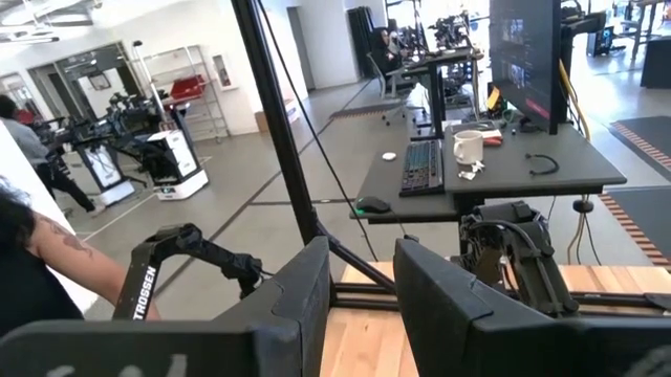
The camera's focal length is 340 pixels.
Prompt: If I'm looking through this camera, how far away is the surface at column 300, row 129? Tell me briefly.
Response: Roughly 589 cm.

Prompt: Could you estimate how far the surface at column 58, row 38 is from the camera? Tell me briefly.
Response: I'd say 490 cm.

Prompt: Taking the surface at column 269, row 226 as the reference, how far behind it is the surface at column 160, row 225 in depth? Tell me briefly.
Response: The surface at column 160, row 225 is farther by 59 cm.

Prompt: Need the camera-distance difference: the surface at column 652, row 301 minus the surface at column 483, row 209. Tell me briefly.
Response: 20 cm, approximately.

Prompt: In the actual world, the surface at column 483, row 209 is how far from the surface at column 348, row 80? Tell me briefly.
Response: The distance is about 623 cm.

